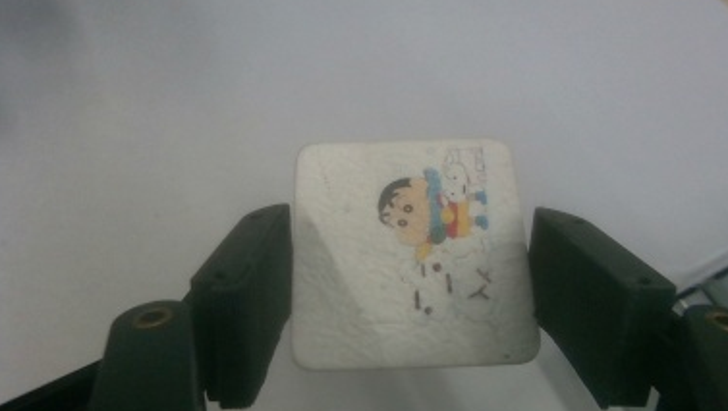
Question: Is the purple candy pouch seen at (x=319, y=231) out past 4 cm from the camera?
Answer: No purple candy pouch visible.

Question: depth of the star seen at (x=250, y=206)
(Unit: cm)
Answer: Not in this picture.

